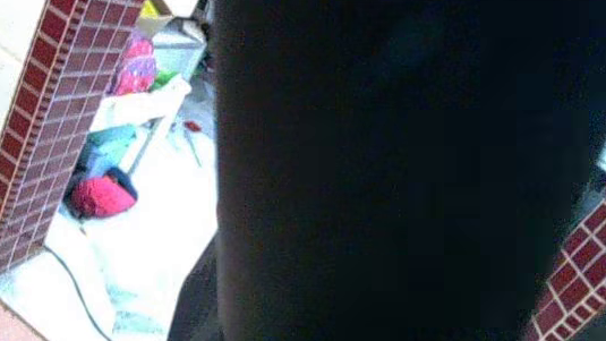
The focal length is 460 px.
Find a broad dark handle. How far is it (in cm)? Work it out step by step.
Position in the image: (386, 164)
Edge pixels: (219, 163), (591, 163)
Apparent size = 591 - 219 = 372 px
True size ≈ 4.8 cm
Distance from the camera = focal length · true size / apparent size = 460 · 4.8 / 372 = 5.9 cm
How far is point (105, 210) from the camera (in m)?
1.323
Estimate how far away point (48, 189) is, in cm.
98.2
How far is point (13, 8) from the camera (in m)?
0.796
